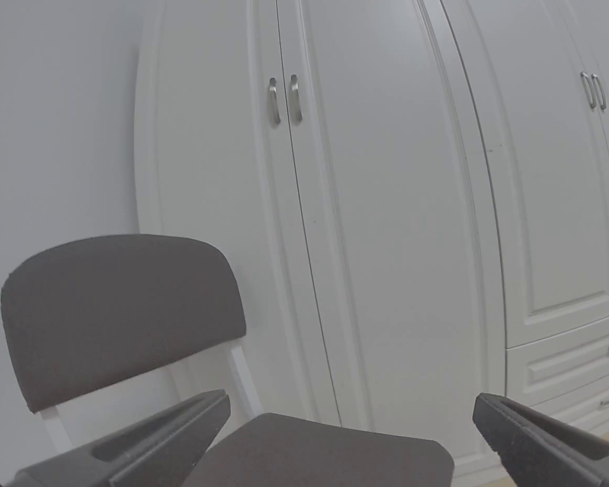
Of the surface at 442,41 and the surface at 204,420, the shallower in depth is the surface at 204,420.
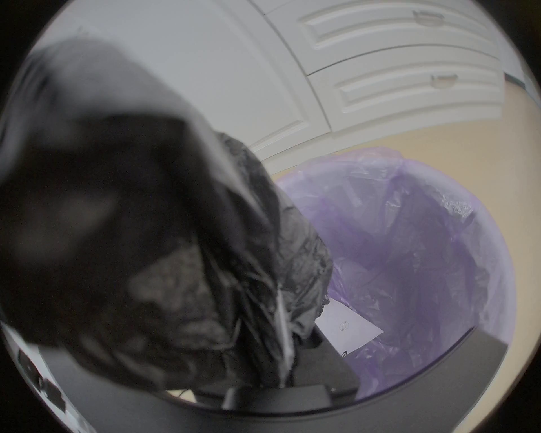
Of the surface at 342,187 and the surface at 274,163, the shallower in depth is the surface at 342,187.
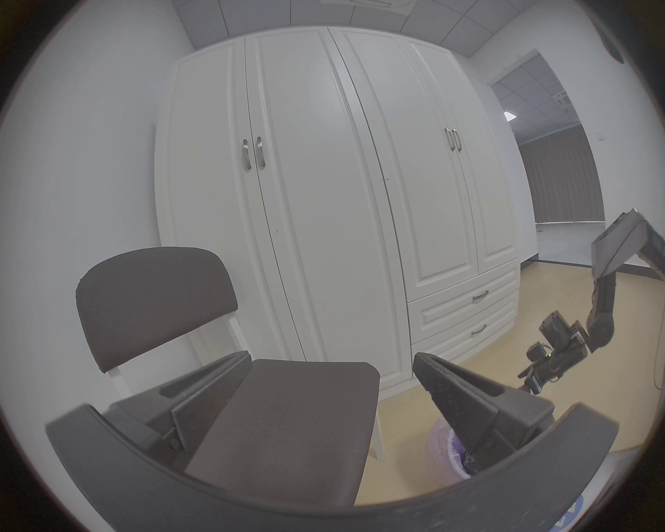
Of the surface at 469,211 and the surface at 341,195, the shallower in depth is the surface at 341,195.
